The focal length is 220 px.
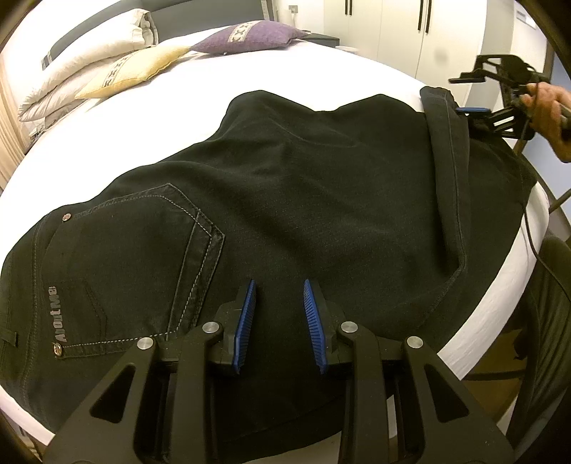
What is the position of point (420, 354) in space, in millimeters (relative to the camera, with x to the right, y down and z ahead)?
(51, 45, 60)

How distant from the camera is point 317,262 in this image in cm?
13.9

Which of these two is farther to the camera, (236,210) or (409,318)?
(236,210)

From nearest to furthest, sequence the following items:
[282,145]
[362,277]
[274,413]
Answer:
[274,413] → [362,277] → [282,145]

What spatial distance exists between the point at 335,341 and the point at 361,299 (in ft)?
0.185

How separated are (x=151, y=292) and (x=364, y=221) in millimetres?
156

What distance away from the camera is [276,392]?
10.0 cm

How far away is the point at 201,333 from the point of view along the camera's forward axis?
0.078 m

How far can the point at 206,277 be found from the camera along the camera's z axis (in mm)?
135

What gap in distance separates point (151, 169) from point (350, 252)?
184mm

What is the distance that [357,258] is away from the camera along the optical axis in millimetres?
138

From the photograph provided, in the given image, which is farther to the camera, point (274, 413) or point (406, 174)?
point (406, 174)

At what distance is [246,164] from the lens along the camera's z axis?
0.182 m

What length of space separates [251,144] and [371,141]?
0.398 feet

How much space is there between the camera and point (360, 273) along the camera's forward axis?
0.134m

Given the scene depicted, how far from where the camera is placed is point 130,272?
12.8cm

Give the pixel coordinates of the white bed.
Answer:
[200, 118]

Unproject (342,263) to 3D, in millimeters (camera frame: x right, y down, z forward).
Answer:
(40, 20, 138)
